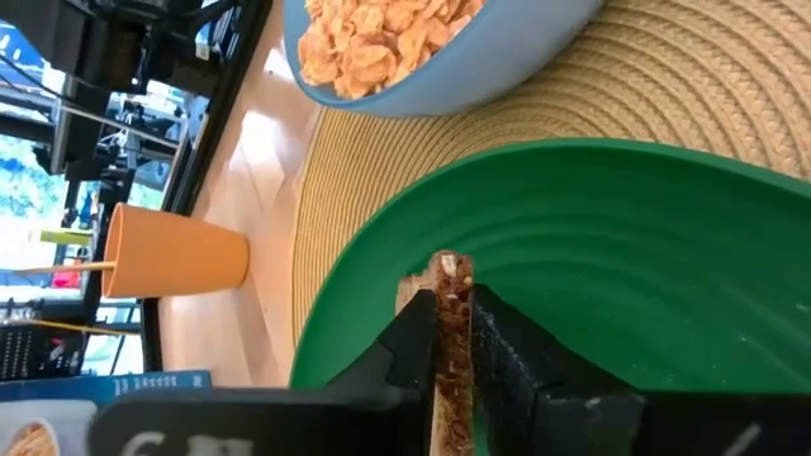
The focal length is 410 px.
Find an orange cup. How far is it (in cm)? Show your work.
Location: (178, 253)
Opposite edges: (105, 249), (247, 264)
Apparent span = sqrt((247 - 105)^2 + (264 - 249)^2) = 143 px
Actual span: about 12.2 cm
Depth = focal length * actual span / apparent span = 410 * 12.2 / 143 = 35.0 cm
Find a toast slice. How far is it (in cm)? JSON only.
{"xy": [451, 285], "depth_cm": 10.1}
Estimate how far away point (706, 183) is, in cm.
10.3
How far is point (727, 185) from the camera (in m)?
0.099
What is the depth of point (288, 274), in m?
0.326
